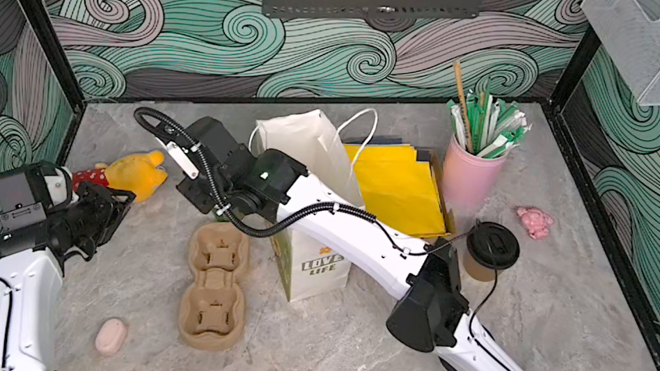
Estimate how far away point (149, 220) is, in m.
1.023
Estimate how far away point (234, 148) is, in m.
0.656
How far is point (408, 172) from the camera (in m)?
1.046
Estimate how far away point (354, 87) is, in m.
1.246
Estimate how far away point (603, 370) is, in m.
0.833
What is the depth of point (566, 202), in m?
1.047
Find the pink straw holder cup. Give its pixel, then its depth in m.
(470, 180), 1.016 m
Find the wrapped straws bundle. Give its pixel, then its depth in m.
(486, 126), 0.963 m
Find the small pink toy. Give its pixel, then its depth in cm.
(537, 223), 97.4 cm
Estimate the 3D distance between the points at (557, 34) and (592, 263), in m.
0.503
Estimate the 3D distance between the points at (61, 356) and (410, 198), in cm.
69.4
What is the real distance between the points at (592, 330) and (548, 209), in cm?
25.2
